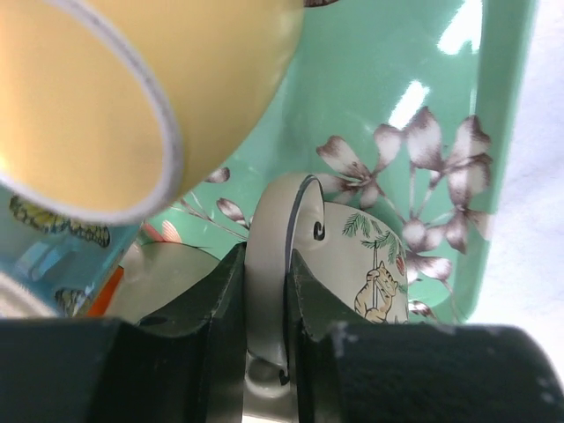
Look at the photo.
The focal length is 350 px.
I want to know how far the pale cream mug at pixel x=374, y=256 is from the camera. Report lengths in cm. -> ~17.7cm.
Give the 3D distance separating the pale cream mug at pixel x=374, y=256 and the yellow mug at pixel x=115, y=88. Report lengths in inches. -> ~5.7in.
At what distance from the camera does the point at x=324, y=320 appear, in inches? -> ~2.9in.
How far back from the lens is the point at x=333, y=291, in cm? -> ~15.4cm.
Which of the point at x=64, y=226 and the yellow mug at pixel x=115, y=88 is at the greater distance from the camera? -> The point at x=64, y=226.
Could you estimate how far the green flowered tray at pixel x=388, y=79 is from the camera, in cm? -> ~15.2cm.
